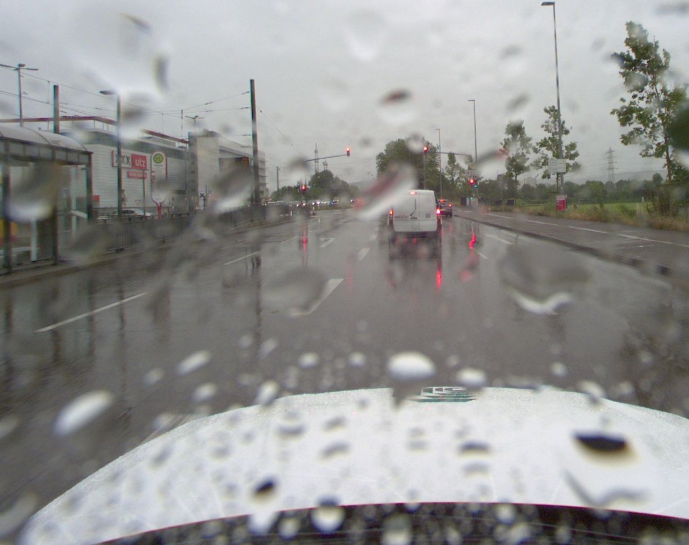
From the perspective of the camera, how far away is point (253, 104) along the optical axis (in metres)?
30.8

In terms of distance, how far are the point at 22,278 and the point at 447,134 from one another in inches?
1688

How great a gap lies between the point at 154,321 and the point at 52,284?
804cm

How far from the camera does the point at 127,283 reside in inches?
629

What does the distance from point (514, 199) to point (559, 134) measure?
16.1 m

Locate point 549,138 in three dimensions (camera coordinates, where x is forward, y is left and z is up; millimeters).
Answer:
(30341, -13437, 8530)

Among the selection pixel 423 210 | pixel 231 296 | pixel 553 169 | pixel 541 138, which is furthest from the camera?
pixel 541 138

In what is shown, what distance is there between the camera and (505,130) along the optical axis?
4185 cm

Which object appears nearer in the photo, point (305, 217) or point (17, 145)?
point (17, 145)

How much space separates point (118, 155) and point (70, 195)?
8.82 ft

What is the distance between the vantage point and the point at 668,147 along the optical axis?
17.0 meters

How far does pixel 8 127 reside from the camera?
11.4 m

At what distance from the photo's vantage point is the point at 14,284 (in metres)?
10.5

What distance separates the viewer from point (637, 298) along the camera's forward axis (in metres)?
6.82

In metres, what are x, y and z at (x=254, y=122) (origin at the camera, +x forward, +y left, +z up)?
(30.92, 5.31, 9.07)

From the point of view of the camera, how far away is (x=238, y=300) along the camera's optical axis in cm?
822

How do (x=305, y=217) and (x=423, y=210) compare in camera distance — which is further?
(x=305, y=217)

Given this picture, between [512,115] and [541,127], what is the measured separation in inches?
473

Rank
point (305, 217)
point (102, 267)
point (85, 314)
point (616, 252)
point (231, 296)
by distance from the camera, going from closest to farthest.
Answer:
point (85, 314), point (231, 296), point (616, 252), point (102, 267), point (305, 217)

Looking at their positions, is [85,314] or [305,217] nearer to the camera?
[85,314]

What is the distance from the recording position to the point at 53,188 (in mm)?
12538

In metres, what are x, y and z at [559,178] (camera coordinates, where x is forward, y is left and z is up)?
(30.61, -14.09, 5.99)

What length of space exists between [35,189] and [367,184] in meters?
8.59
